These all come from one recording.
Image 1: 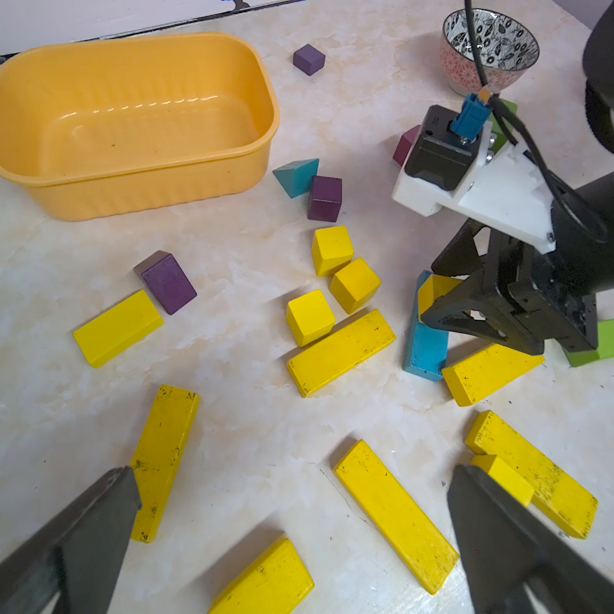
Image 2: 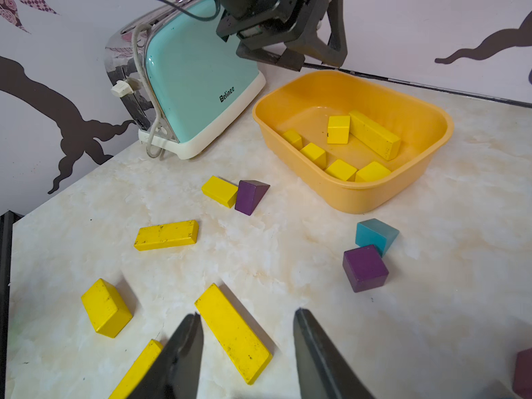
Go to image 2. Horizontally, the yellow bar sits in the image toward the left.
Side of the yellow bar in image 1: left.
